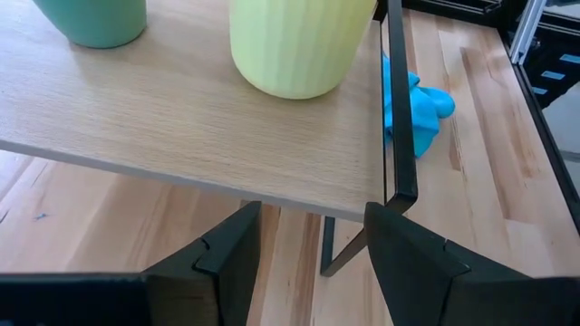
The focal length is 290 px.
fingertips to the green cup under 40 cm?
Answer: Yes.
